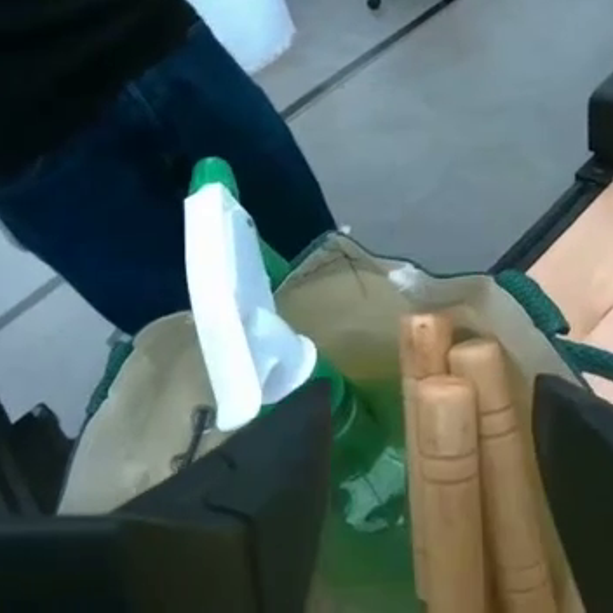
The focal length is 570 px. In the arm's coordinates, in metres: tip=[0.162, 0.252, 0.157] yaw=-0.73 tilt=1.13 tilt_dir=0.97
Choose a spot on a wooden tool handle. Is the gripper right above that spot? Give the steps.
Wooden tool handle: pixel (427, 328)
Going straight down, the gripper lands at: (470, 488)
Offset right in the image ≈ -0.007 m
Offset up in the image ≈ 0.046 m
Image right, in the arm's axes = (cos(yaw), sin(yaw)) = (cos(-0.73), sin(-0.73)) = (0.745, -0.667)
Image up, in the arm's axes = (-sin(yaw), cos(yaw)) = (0.667, 0.745)
Move = offset right · image right + offset up · image up = -0.007 · (0.745, -0.667) + 0.046 · (0.667, 0.745) = (0.025, 0.039) m
New position = tip + move = (0.162, 0.252) + (0.025, 0.039) = (0.187, 0.291) m
Length of the move = √(0.025² + 0.039²) = 0.046 m
Lined up (within 0.02 m)? 0.046 ≥ 0.02, so no
